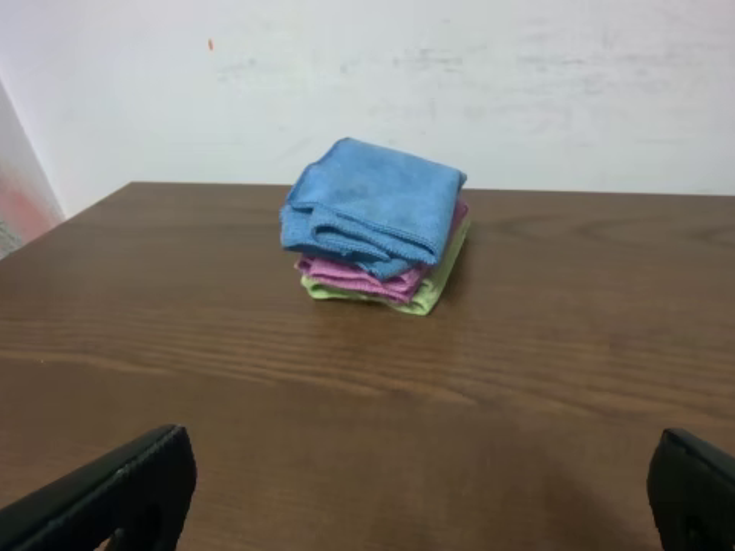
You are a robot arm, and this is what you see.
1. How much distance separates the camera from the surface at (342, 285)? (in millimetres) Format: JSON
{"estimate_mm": 399}
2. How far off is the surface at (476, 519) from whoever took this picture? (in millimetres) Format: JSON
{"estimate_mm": 251}
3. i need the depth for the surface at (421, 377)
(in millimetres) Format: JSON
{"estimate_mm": 344}
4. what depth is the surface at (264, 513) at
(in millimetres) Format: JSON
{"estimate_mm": 271}
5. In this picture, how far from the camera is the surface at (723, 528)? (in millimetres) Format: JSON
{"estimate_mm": 68}
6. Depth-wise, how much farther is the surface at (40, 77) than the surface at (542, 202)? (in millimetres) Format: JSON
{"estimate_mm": 205}
